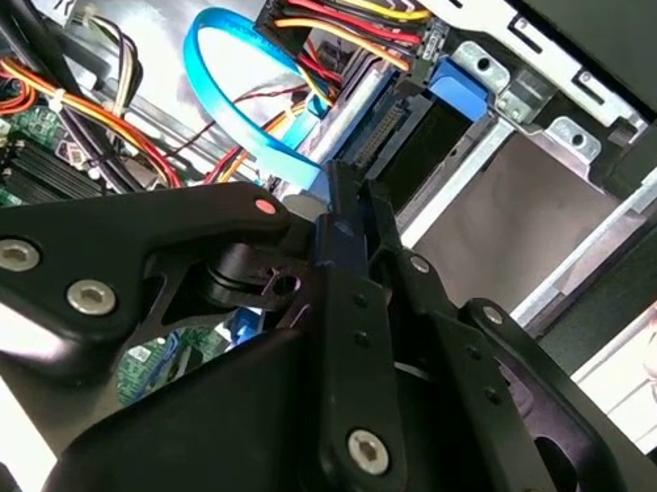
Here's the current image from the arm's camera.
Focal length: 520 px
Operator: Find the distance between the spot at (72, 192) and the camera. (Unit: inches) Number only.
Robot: 11.9
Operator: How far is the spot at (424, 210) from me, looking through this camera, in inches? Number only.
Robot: 6.4
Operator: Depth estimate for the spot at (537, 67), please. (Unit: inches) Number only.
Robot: 5.2
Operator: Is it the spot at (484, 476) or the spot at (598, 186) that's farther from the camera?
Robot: spot at (598, 186)
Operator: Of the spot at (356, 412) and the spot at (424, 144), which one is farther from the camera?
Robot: spot at (424, 144)
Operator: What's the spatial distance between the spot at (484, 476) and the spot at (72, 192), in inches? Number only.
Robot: 11.6
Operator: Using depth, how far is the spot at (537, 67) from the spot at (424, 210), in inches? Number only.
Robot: 2.1
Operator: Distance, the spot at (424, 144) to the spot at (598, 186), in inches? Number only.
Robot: 2.0
